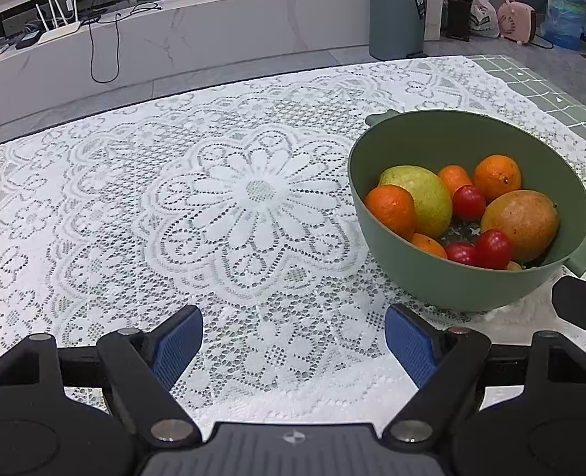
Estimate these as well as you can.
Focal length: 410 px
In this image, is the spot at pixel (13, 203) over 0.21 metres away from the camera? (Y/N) Y.
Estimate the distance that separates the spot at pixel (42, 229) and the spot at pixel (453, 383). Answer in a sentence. From the spot at pixel (42, 229) to the spot at pixel (453, 383) it is 0.439 metres.
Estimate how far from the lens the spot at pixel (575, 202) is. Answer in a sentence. By my estimate, the spot at pixel (575, 202) is 0.271 metres from the camera.
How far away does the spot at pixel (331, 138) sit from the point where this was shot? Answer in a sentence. Along the camera's viewing axis, the spot at pixel (331, 138) is 0.470 metres out.
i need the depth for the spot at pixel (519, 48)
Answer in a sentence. Looking through the camera, the spot at pixel (519, 48) is about 1.791 metres away.
